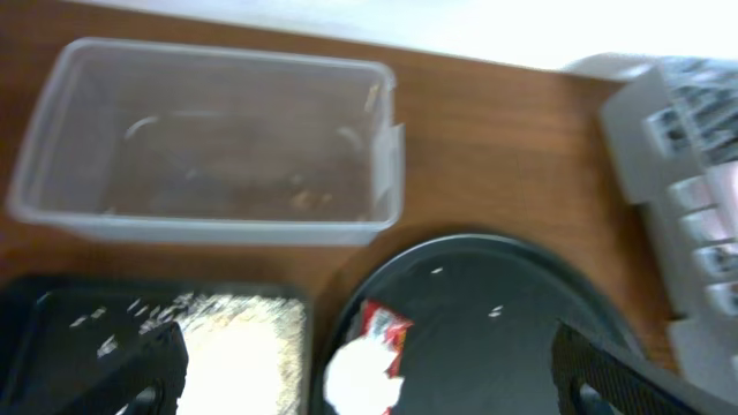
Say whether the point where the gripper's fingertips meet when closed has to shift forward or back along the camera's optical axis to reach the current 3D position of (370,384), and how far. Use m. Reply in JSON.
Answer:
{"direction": "forward", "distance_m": 0.241}

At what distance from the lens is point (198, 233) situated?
33.9 centimetres

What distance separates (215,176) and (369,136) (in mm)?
192

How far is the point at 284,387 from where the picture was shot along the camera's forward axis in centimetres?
35.4

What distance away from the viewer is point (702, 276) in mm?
407

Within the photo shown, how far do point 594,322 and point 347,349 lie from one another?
0.293 metres

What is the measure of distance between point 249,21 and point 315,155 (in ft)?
0.753

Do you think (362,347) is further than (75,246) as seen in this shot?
No

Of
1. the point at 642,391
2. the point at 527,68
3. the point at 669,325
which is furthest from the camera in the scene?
the point at 527,68

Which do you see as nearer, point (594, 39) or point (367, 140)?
point (367, 140)

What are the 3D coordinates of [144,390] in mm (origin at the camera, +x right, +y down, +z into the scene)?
(-48, 39, 79)

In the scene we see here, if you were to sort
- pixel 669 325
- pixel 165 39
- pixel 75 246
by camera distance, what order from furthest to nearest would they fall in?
1. pixel 165 39
2. pixel 669 325
3. pixel 75 246

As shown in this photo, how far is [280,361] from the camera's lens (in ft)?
1.189

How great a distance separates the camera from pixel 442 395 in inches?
14.77

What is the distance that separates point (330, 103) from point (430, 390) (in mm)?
335

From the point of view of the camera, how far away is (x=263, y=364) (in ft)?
1.179

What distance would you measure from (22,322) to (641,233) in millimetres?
695

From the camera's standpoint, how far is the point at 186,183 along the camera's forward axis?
41.9cm

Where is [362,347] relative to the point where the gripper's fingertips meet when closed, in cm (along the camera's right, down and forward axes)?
(-0.6, 9.4, 24.7)

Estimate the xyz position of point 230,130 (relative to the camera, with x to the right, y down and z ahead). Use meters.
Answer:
(-0.170, -0.094, 0.453)

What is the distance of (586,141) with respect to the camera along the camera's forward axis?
0.538 meters

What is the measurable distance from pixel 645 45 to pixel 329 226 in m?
0.532

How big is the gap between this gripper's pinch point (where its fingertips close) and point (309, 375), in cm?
28.6

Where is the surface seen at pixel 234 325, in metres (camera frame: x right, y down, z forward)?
(-0.134, 0.116, 0.369)

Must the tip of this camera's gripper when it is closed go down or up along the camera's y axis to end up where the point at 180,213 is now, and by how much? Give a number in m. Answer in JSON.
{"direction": "up", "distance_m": 0.028}

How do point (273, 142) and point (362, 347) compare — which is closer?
point (362, 347)

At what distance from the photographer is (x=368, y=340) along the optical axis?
0.347 meters
